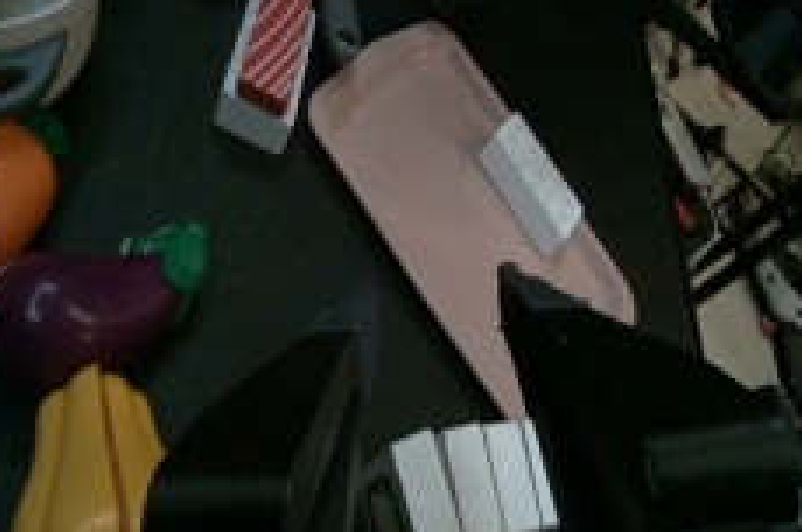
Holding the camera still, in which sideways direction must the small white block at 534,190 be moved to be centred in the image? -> left
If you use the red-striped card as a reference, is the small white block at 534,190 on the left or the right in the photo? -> right
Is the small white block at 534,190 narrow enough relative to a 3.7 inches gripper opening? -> yep
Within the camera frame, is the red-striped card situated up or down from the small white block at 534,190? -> up
